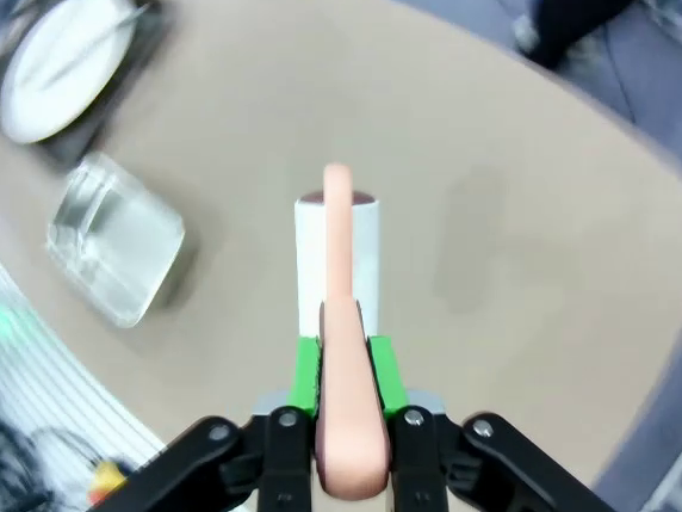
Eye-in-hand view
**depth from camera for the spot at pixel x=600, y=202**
15.9 in

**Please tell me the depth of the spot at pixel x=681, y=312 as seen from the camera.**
14.9 in

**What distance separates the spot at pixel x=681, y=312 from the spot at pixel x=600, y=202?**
6.4 in

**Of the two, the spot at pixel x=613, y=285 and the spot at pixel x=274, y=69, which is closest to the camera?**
the spot at pixel x=613, y=285

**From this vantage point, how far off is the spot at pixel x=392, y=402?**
4.6 in

